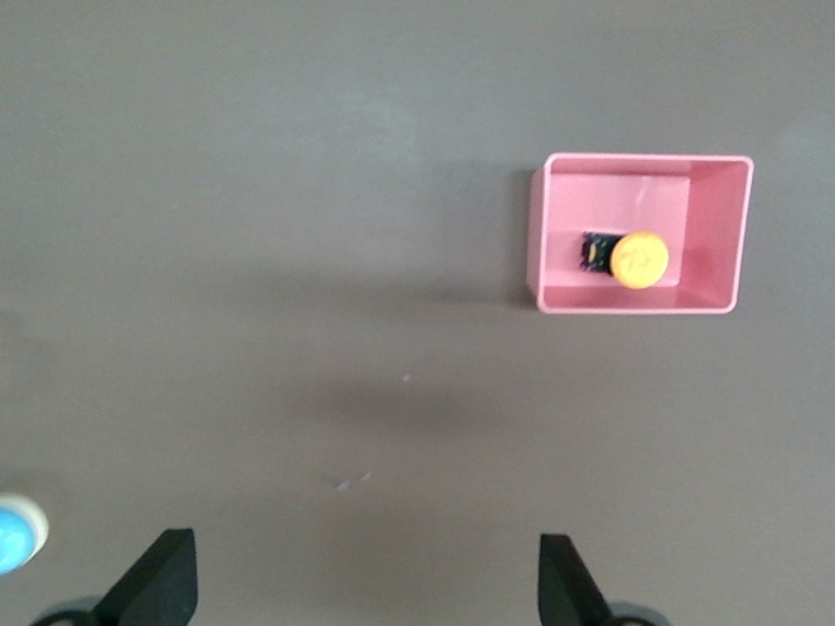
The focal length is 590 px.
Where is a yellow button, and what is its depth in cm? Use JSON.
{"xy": [640, 257], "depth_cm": 39.6}
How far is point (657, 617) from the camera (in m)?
0.551
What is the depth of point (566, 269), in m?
0.477
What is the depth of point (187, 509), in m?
0.511
